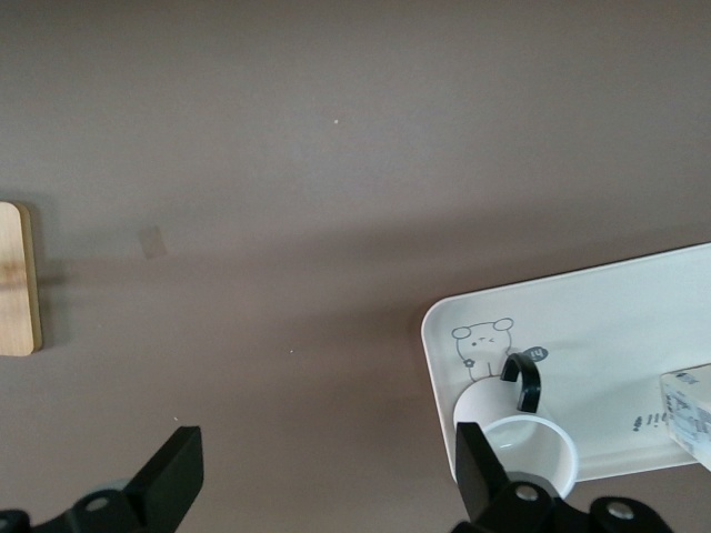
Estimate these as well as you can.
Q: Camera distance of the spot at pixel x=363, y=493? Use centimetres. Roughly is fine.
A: Roughly 47 centimeters.
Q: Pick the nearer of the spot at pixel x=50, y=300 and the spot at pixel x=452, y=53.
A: The spot at pixel x=452, y=53.
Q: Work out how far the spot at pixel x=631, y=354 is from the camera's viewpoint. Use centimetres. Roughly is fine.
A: Roughly 41 centimeters.
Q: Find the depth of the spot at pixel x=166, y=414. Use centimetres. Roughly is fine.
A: Roughly 46 centimeters.
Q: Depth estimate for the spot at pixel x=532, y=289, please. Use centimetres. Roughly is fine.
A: Roughly 41 centimeters.
